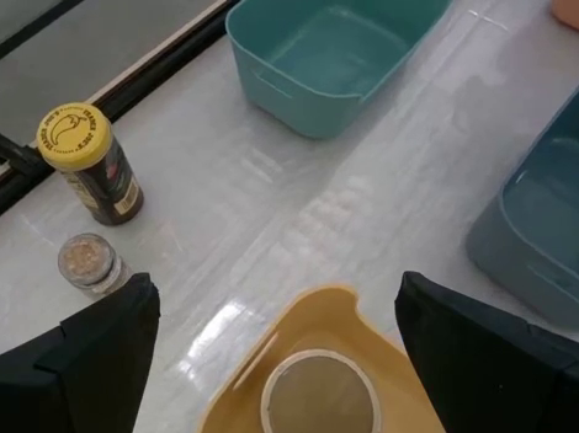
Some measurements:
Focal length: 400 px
Q: Where is the small cork-topped jar @ <93, 268> vertically in the frame compared to the yellow-lidded jar @ <79, 146>, up or down?
A: Down
Q: For the small cork-topped jar @ <93, 268> to end up horizontally centred in the image, which way sideways does it need to move?
A: Right
Q: Say right or left: where are the gripper jaws relative to the yellow-lidded jar @ <79, 146> in the photo?
A: Right
